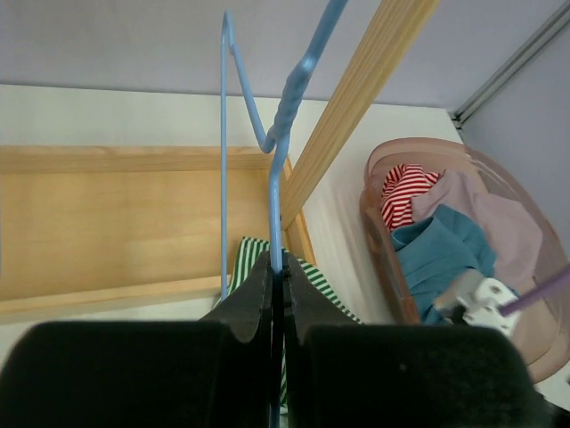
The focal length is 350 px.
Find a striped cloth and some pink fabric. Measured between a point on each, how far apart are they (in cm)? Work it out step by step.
Striped cloth: pixel (406, 180), depth: about 61.3 cm
Pink fabric: pixel (513, 234), depth: about 61.5 cm
Offset in the image plane: about 21.6 cm
Depth offset = 61.5 - 61.3 = 0.2 cm
Straight-line distance = sqrt(offset in the image plane^2 + depth offset^2) = sqrt(21.6^2 + 0.2^2) = 21.6 cm
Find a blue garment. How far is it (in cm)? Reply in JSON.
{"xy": [446, 244], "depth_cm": 54.1}
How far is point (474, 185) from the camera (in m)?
0.641
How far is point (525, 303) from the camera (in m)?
0.215
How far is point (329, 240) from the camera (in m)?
0.621
